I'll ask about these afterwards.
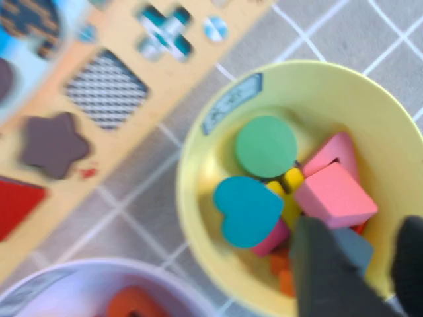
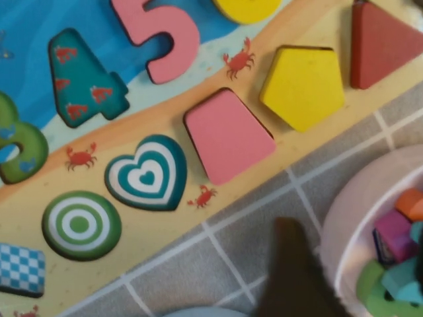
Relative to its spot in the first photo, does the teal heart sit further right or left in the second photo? Left.
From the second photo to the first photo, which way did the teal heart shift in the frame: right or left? Right.
